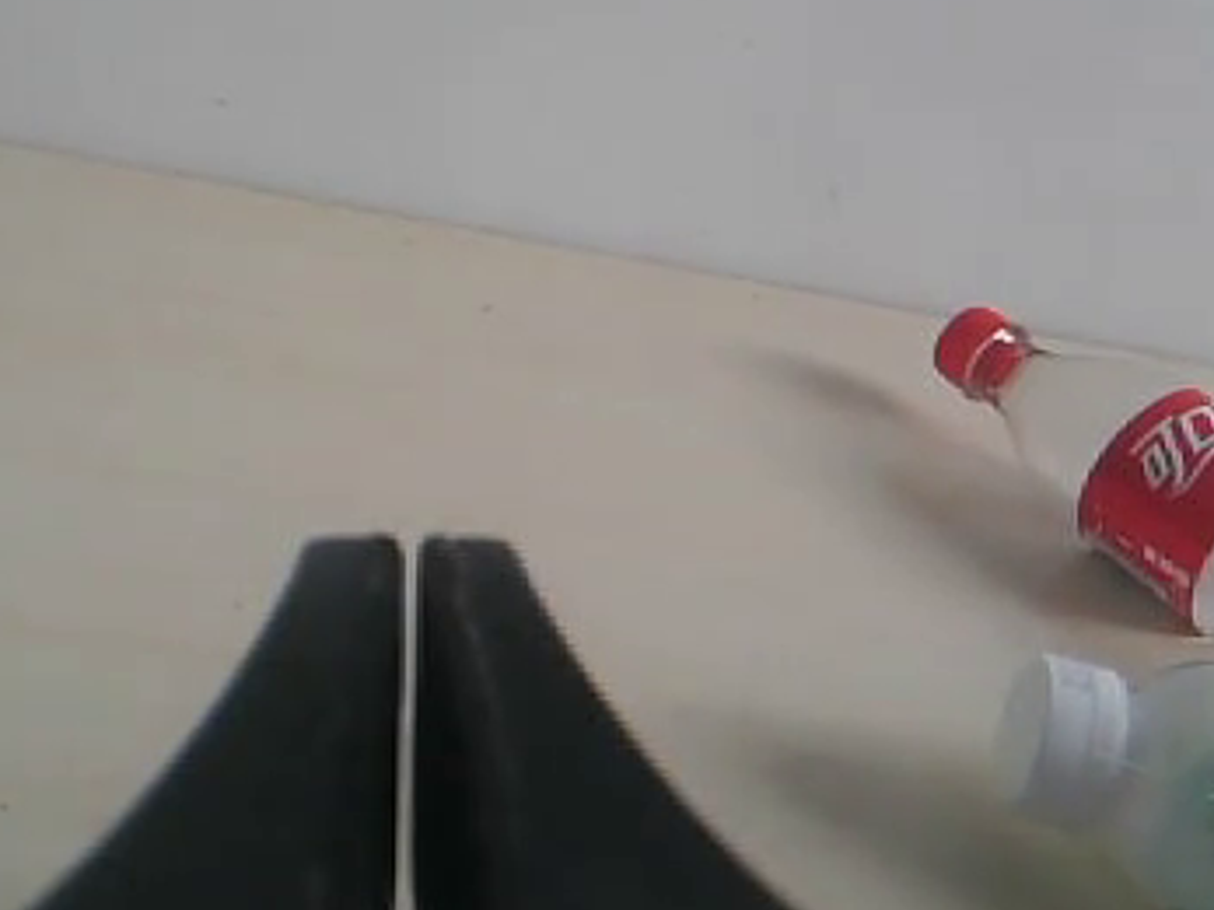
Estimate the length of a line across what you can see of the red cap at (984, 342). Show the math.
Actual size: about 3.1 cm
Edges: (950, 384), (1007, 317)
Size in the image = sqrt((1007 - 950)^2 + (384 - 317)^2) = 88 px
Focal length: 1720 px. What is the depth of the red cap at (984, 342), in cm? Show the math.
Depth = focal length * actual size / size in the image = 1720 * 3.1 / 88 = 60.6 cm
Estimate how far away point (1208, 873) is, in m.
0.386
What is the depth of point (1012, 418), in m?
0.602
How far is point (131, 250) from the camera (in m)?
0.632
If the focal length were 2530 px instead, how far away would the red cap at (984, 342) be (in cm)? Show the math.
Depth = focal length * actual size / size in the image = 2530 * 3.1 / 88 = 89.1 cm
